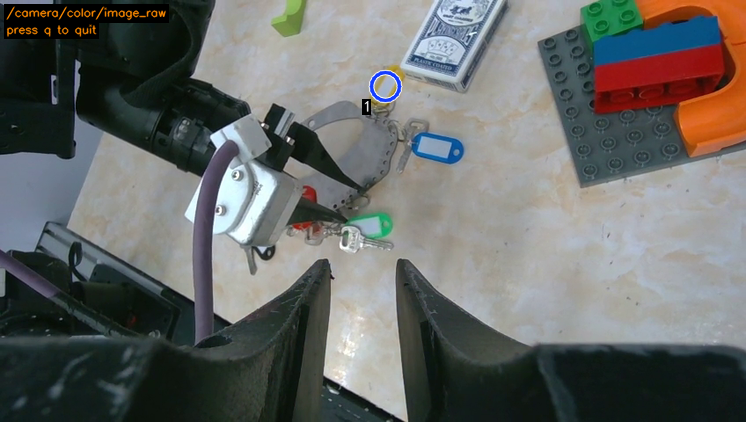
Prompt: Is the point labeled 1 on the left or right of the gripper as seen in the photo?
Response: right

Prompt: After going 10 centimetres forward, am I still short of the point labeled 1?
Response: Yes

